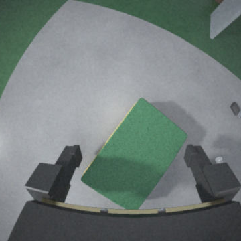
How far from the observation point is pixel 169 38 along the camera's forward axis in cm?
19.6

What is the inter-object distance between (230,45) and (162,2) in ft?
3.154

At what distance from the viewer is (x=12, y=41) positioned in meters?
0.920

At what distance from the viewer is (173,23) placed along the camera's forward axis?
3.654 feet

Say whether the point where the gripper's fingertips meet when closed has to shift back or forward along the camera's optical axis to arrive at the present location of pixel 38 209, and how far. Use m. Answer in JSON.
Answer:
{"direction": "back", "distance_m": 0.071}

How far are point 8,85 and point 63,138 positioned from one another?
0.117 metres

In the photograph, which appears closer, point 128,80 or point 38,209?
point 38,209

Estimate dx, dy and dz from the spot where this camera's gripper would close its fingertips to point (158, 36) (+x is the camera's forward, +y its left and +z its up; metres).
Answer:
(0.056, -0.047, 0.166)

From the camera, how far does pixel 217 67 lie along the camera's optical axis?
7.95 inches

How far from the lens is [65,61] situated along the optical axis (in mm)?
173

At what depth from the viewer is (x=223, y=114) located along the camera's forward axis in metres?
0.192

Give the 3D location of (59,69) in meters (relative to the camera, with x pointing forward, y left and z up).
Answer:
(0.171, 0.082, 0.068)

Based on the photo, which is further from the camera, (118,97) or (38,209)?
(118,97)

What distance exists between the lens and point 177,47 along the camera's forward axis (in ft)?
0.641

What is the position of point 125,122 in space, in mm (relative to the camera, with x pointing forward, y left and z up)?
(144, -5, -2)

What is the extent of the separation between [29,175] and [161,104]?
0.647 ft

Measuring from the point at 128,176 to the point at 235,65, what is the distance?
70.49 inches

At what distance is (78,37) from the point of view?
0.179 metres

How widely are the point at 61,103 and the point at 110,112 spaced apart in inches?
2.46

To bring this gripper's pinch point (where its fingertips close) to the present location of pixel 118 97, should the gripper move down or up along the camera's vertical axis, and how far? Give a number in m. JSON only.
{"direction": "up", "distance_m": 0.061}

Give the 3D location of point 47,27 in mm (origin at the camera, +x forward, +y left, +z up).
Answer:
(176, 120, 148)

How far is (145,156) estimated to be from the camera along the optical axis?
0.466 feet

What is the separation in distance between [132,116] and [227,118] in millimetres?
173

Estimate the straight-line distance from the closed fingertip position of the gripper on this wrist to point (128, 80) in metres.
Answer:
0.093
